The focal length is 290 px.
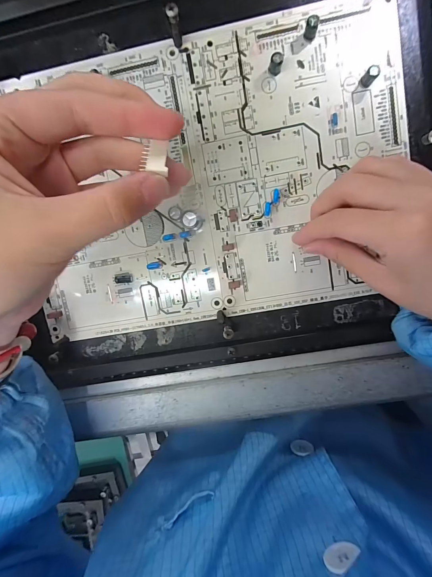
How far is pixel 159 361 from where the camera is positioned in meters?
0.251

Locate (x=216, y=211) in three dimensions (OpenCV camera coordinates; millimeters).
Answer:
(0, -57, 216)

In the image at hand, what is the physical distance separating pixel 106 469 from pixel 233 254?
0.394 m

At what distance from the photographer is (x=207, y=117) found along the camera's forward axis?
0.207 metres

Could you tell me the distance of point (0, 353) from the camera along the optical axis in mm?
140

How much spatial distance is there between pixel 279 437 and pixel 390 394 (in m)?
0.098

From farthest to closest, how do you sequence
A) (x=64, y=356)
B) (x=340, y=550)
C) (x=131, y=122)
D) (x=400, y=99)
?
(x=64, y=356) > (x=400, y=99) > (x=340, y=550) > (x=131, y=122)

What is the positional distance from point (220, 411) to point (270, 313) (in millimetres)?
85

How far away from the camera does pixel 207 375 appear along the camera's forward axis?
9.05 inches

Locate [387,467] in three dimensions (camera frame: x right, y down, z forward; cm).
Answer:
(14.2, 14.8, 24.4)

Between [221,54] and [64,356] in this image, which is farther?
[64,356]

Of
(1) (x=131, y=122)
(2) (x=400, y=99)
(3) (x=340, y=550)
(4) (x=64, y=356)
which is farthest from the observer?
(4) (x=64, y=356)

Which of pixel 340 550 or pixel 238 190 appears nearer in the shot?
pixel 340 550

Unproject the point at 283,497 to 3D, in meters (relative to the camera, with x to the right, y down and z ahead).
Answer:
(0.047, 0.144, 0.203)

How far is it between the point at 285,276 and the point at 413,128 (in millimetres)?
131

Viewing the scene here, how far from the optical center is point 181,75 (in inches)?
8.04

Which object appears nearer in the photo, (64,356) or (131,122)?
(131,122)

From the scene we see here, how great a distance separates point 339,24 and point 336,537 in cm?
31.9

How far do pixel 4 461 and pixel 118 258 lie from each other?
0.139m

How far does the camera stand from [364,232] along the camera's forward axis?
158 mm

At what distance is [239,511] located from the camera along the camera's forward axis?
0.674 feet

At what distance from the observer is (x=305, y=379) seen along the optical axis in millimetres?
220

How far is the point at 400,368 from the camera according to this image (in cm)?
21.3
